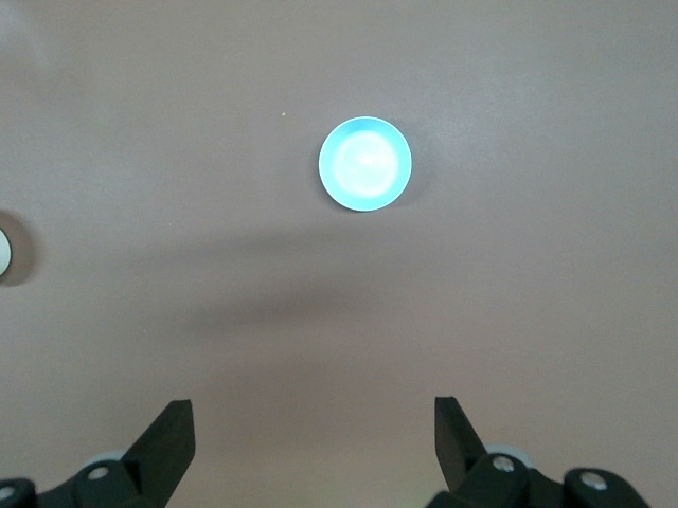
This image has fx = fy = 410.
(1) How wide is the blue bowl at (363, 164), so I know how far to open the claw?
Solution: ~12.6 cm.
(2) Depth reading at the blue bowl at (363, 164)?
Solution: ~56.9 cm.
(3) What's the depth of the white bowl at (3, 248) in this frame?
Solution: ~61.6 cm.
